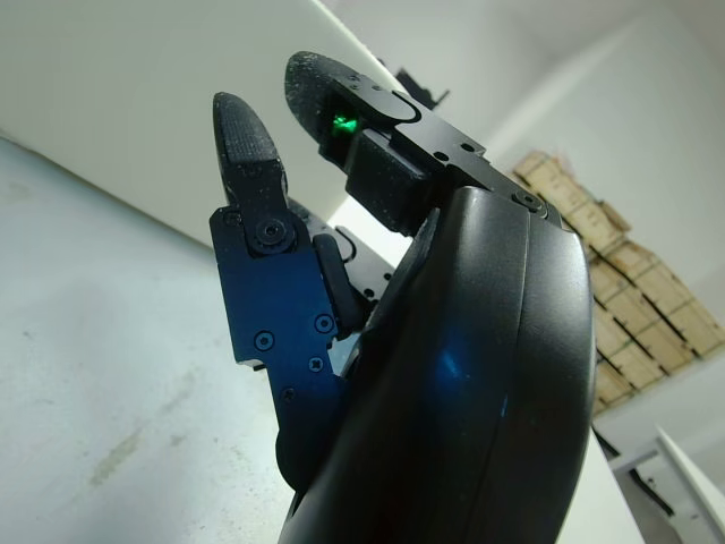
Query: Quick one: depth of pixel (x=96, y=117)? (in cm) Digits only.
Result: 19.8
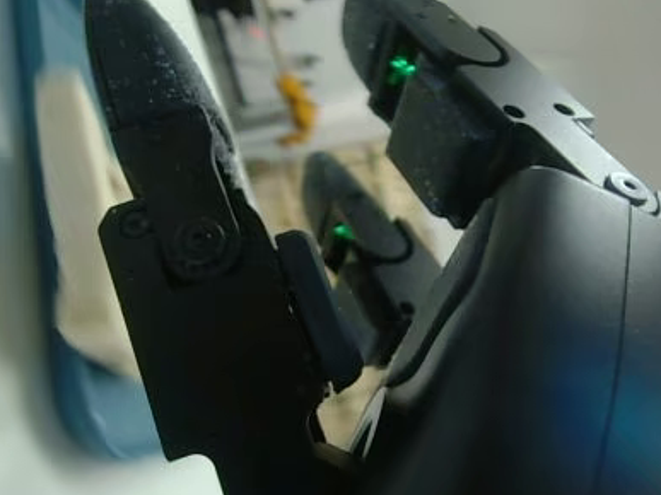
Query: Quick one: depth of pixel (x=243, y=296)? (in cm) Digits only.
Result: 7.6
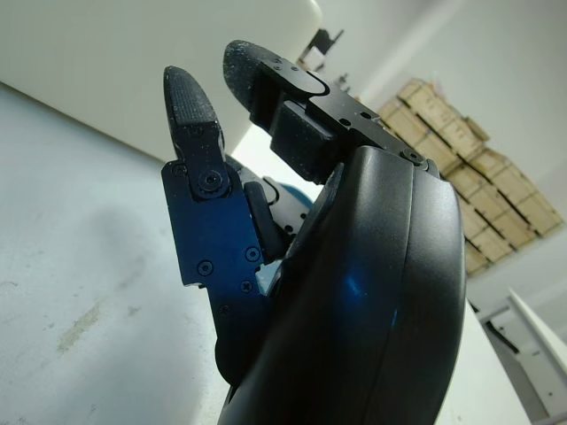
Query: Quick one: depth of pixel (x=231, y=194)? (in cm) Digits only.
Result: 8.0
